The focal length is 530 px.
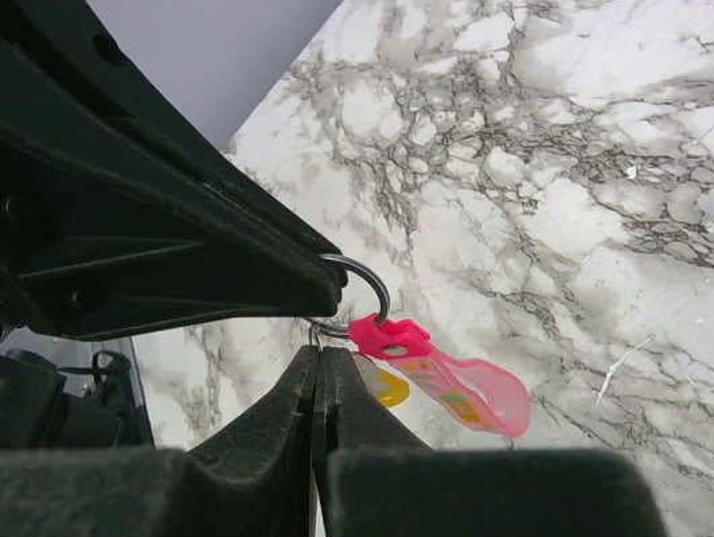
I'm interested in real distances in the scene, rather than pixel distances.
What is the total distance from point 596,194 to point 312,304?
9.17 inches

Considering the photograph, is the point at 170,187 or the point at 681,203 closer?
the point at 170,187

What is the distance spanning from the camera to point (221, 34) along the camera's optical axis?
637 mm

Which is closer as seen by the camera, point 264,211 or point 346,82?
point 264,211

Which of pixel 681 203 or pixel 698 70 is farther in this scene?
pixel 698 70

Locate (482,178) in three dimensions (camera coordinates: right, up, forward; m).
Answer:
(0.086, 0.062, 0.369)

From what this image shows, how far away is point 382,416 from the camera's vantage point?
0.09 meters

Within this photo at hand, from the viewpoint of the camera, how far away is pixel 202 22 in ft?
2.04

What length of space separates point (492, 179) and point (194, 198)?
0.28 m

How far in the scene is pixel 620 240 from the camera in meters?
0.29

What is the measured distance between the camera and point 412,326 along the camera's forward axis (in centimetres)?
15.1

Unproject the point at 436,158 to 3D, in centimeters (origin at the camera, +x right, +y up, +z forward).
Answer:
(6.0, 8.3, 40.7)

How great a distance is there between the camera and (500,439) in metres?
0.28

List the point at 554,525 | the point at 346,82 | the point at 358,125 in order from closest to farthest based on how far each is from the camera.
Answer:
the point at 554,525 → the point at 358,125 → the point at 346,82

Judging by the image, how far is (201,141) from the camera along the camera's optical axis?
13.1 cm

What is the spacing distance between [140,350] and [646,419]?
48.8 centimetres

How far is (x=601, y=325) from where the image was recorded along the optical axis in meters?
0.27

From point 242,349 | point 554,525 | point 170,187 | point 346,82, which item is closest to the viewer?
point 554,525

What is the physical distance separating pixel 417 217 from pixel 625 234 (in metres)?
0.15

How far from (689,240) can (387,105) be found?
0.29 meters

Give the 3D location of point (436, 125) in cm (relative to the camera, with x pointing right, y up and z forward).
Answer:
(6.3, 11.3, 42.5)

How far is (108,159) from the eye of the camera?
0.11 m

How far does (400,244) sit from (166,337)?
0.29 m
